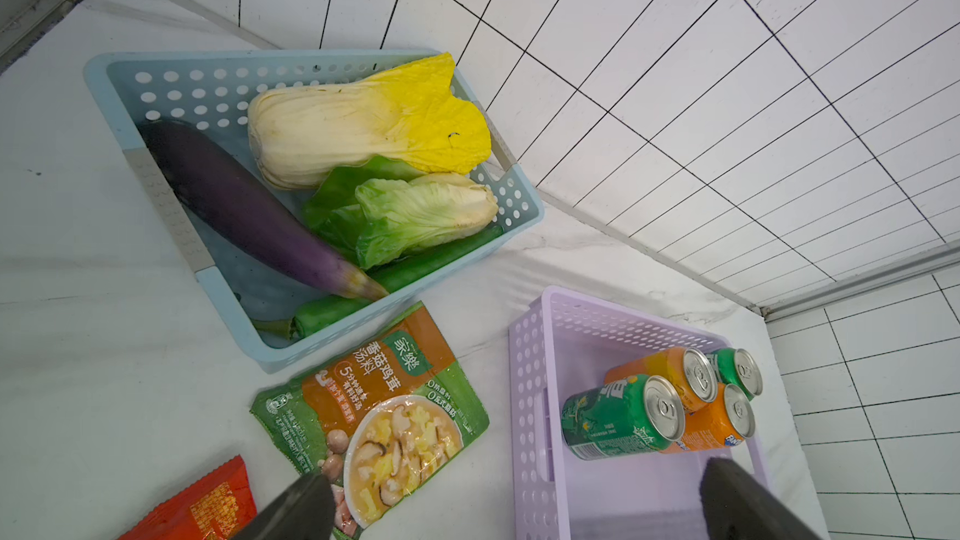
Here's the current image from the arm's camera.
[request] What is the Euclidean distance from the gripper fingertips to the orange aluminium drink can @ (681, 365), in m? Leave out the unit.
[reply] 0.344
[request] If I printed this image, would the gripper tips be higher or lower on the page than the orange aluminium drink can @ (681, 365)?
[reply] lower
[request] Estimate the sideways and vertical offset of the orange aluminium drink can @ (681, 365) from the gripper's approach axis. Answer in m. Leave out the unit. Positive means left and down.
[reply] [-0.190, 0.160]
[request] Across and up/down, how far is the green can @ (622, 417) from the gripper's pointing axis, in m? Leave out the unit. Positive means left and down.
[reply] [-0.113, 0.168]
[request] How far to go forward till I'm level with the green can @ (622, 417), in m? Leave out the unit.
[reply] 0.181
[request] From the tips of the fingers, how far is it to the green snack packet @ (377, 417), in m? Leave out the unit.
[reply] 0.233
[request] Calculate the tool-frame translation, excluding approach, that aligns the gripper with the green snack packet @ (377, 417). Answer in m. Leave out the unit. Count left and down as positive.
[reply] [0.097, 0.143]
